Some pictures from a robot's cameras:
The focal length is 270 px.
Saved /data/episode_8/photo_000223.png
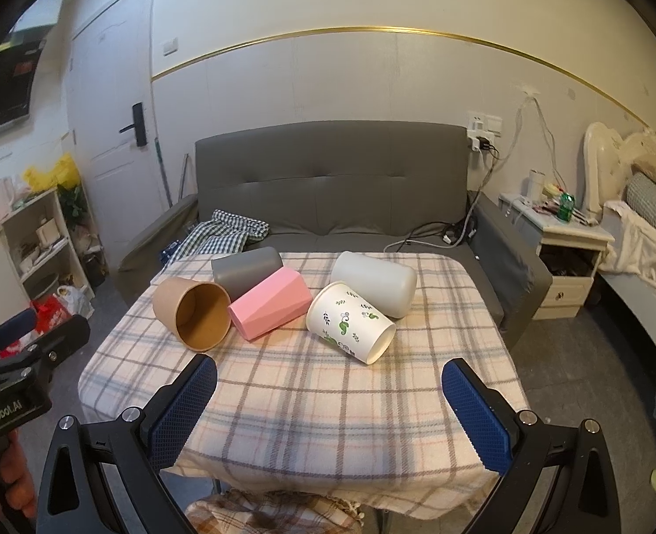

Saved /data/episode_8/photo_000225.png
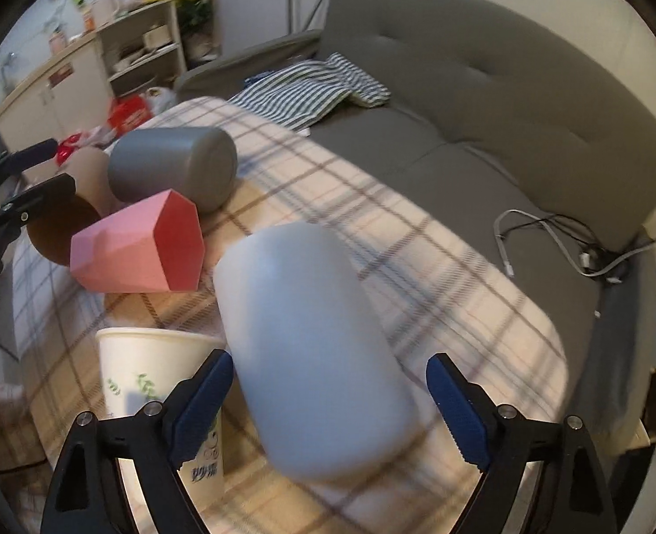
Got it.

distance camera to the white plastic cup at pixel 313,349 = 90 mm
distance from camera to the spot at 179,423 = 61 mm
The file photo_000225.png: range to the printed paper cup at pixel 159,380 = 86 mm
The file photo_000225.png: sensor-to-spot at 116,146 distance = 156 mm
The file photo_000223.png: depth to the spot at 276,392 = 258 mm
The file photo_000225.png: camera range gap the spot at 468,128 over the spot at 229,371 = 484 mm
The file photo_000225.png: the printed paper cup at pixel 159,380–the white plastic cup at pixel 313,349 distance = 64 mm
